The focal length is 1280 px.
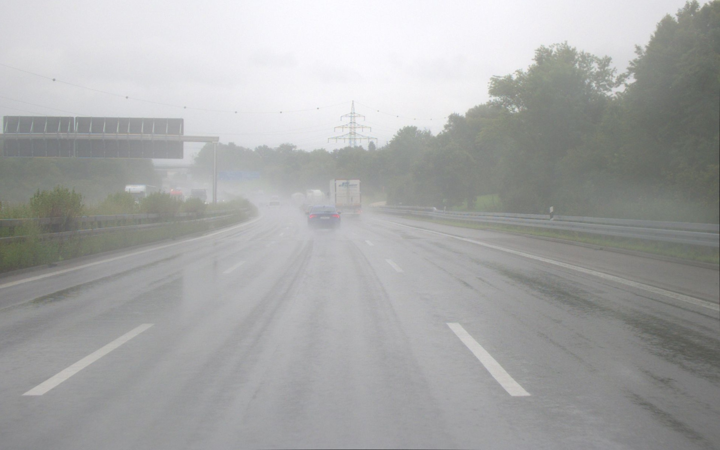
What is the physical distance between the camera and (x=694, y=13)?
78.6 meters

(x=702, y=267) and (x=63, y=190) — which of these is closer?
(x=702, y=267)

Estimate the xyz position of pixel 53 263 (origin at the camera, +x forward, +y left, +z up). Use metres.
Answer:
(31.80, 7.53, -1.06)

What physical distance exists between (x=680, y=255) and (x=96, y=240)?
16.0 metres

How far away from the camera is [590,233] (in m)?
47.1

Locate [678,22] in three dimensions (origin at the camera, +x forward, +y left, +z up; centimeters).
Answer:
(7815, -1952, 1196)

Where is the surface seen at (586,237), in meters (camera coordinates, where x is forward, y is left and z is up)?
(45.07, -8.04, -0.61)

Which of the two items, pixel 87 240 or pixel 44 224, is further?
pixel 87 240

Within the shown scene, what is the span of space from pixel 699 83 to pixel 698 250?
41116mm

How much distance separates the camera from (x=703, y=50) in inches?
2860

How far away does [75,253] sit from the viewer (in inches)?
1348

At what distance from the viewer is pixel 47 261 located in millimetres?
31221

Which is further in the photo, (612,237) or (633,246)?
(612,237)

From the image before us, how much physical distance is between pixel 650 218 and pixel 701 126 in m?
18.2

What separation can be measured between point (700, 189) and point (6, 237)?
1746 inches

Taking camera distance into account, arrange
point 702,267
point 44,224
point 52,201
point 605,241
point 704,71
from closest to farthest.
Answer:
point 702,267 → point 44,224 → point 52,201 → point 605,241 → point 704,71

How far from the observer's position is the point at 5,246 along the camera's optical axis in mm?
27136

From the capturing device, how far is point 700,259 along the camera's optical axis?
30.6 metres

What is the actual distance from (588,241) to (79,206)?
1750 centimetres

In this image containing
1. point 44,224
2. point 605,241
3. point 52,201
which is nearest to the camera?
point 44,224

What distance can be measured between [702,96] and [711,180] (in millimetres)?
9083

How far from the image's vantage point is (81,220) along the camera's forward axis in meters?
36.8

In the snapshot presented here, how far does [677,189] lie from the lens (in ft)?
214
